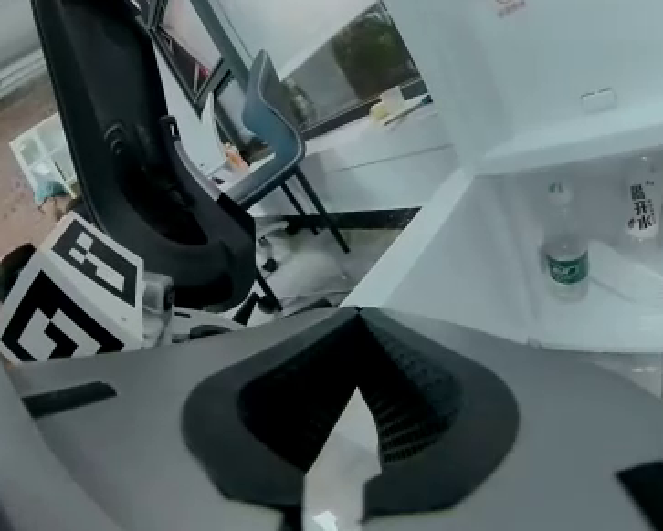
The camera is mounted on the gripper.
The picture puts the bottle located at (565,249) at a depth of 32.9cm.
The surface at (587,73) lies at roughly 13.5cm from the camera.
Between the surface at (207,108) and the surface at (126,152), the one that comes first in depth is the surface at (126,152).
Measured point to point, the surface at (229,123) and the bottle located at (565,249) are 229.6cm apart.
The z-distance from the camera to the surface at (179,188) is 48.9cm.
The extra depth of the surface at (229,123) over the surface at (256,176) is 96.1cm.
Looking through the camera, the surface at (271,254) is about 149.1cm away.
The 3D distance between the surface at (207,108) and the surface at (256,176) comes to 54.3cm.
